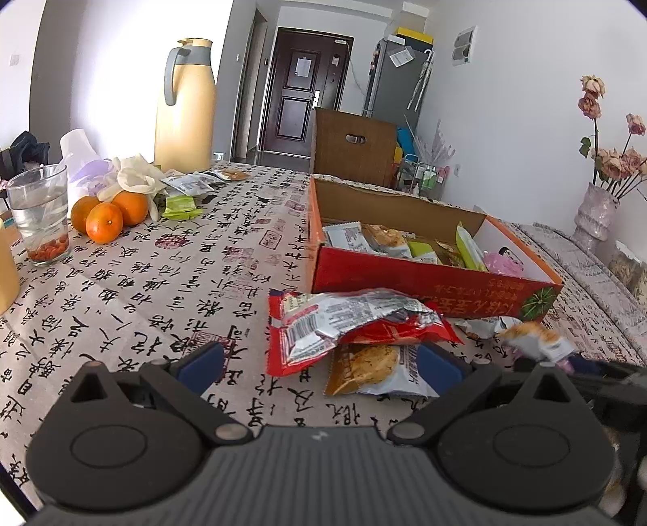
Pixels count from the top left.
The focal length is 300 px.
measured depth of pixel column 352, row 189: 46.0 cm
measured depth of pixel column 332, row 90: 419.7 cm
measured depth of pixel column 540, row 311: 32.3 cm
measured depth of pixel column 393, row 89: 268.5 cm
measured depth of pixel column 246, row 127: 369.7 cm
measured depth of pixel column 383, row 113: 282.6 cm
